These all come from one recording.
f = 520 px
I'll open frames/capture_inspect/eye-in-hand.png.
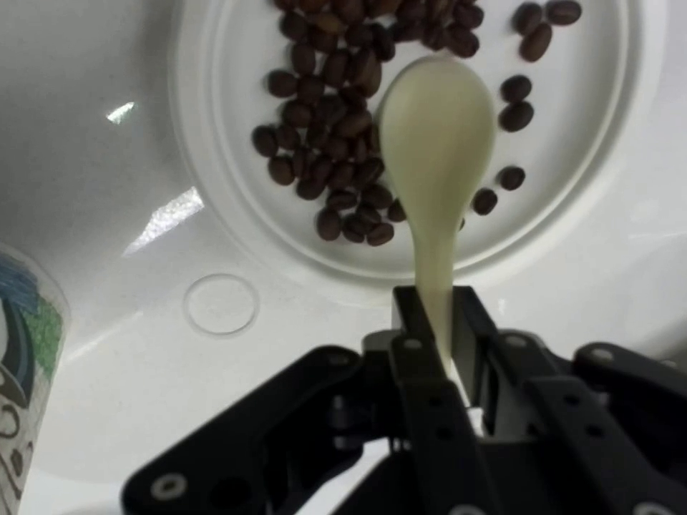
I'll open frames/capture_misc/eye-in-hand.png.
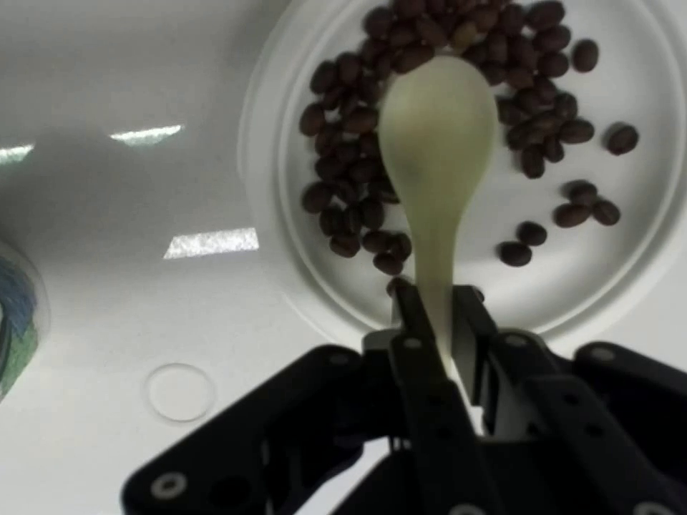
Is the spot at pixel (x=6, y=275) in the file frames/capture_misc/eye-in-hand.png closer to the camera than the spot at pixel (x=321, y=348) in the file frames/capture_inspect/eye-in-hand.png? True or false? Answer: False.
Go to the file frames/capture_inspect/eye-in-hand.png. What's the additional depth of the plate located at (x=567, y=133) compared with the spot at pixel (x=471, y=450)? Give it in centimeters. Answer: Roughly 10.2 cm.
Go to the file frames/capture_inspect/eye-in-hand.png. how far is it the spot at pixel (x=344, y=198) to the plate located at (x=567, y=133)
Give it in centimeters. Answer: Roughly 8.2 cm.
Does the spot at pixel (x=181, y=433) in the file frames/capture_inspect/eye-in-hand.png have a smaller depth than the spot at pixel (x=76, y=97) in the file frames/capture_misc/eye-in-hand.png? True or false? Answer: False.
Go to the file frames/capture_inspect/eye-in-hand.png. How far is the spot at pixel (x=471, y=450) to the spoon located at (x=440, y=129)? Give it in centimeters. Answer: Roughly 11.2 cm.
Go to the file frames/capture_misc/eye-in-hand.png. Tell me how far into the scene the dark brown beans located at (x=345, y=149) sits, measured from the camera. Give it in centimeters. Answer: Roughly 17.7 cm.
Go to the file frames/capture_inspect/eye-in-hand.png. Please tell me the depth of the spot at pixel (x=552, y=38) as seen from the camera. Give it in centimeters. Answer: Roughly 16.8 cm.
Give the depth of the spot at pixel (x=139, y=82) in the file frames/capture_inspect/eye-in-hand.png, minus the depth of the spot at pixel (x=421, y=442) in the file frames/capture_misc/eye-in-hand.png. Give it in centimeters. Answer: 7.1 cm.
